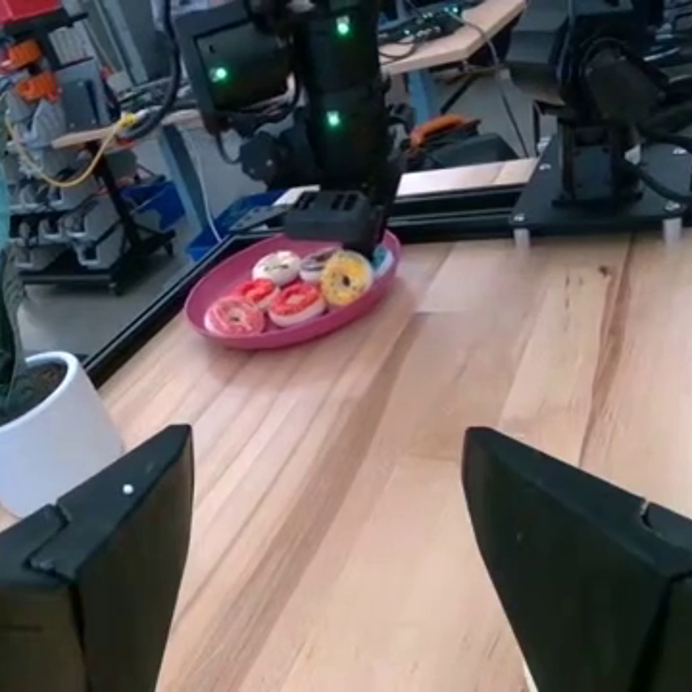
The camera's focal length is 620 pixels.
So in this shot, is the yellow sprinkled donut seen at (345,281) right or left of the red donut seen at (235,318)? right
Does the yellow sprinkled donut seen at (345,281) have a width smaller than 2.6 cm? no
